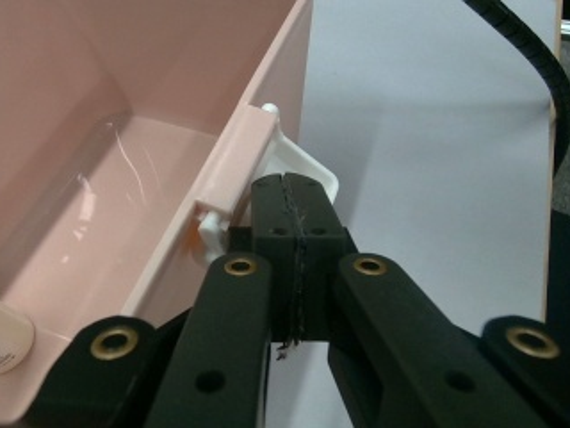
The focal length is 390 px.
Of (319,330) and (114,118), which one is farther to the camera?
(114,118)

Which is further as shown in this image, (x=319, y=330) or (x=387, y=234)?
(x=387, y=234)

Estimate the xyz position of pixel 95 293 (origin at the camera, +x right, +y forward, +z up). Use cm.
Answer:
(-10.3, 20.3, -4.3)

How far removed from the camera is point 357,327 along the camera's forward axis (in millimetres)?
69

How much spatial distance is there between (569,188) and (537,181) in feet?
2.88

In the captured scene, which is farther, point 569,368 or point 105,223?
point 105,223

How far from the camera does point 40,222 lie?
224 mm

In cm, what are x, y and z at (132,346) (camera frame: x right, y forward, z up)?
(-2.4, 5.9, -2.1)

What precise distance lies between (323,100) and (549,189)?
15.5cm

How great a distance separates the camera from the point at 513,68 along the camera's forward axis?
0.30 m

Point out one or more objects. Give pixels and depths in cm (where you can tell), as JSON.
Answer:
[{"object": "box", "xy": [175, 241]}, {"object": "white latch", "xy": [300, 164], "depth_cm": 10.7}]

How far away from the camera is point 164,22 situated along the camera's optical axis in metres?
0.20

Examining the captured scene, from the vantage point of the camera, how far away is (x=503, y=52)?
31.4 centimetres

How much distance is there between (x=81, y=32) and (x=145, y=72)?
0.138 feet

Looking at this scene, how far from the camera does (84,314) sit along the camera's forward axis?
196 mm

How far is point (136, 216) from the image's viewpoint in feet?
0.75

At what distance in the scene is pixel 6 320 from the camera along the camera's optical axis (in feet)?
0.56

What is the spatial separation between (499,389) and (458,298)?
6.71 inches
